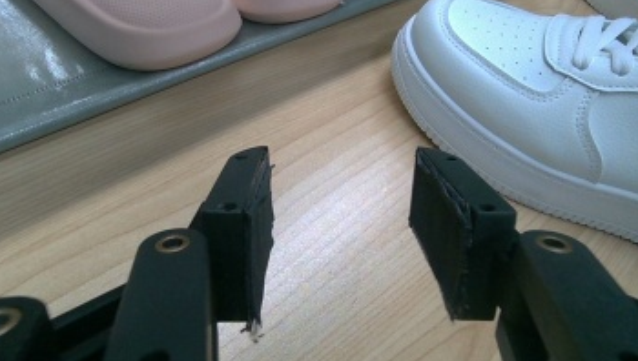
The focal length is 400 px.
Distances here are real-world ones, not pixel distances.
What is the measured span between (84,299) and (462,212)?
0.149m

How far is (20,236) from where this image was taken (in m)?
0.165

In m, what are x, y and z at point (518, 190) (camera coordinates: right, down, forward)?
(0.113, 0.006, 0.223)

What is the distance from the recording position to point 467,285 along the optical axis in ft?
0.272

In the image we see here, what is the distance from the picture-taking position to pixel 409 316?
0.176 meters

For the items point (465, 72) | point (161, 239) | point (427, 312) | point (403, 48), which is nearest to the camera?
point (161, 239)

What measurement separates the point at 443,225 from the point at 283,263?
0.103m

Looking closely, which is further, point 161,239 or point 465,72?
point 465,72

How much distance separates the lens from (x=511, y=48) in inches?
8.23

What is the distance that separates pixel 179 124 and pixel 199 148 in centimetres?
1.9

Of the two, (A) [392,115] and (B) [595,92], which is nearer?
(B) [595,92]

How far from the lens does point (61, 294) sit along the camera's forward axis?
15.5cm

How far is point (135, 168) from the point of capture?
19.3 centimetres

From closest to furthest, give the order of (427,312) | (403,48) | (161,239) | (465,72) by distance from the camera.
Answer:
(161,239) < (427,312) < (465,72) < (403,48)

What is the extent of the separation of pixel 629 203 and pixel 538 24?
108 mm

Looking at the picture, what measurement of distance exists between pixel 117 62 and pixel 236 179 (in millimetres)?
161

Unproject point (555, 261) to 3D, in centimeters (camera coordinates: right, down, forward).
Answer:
(4.1, 1.4, 6.8)

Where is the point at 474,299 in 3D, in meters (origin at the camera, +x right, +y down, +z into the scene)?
(0.033, 0.026, 0.084)

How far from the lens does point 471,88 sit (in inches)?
8.18

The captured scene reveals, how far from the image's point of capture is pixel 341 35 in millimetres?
285

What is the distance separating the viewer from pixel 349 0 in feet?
0.990

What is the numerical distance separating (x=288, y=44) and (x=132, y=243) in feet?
0.542

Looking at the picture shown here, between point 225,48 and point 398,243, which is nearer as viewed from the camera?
point 398,243
